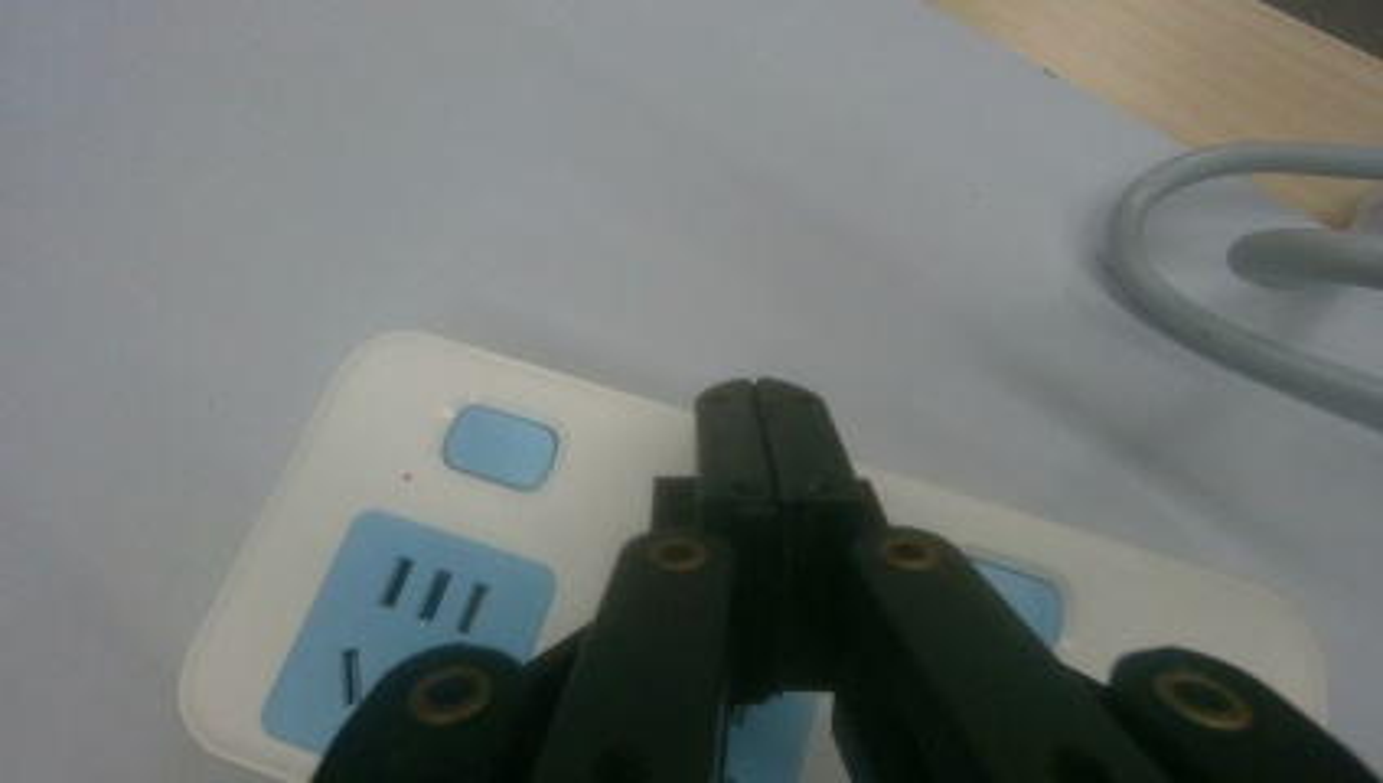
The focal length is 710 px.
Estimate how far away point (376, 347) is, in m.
0.122
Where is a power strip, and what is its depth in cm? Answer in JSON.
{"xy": [458, 507], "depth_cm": 11.3}
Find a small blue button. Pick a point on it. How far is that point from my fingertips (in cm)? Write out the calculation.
Where the fingertips would meet: at (746, 432), depth ≈ 11.2 cm
Small blue button: at (500, 448), depth ≈ 11.6 cm
Forward = object depth - fingertip depth = 11.6 - 11.2 = 0.4 cm
Right of the fingertips ≈ -4.0 cm
Down from the fingertips ≈ 0.3 cm
Total distance = sqrt(forward^2 + right^2 + down^2) = sqrt(0.4^2 + (-4.0)^2 + 0.3^2) = 4.0 cm
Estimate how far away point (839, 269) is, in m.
0.164
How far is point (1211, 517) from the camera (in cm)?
14.7
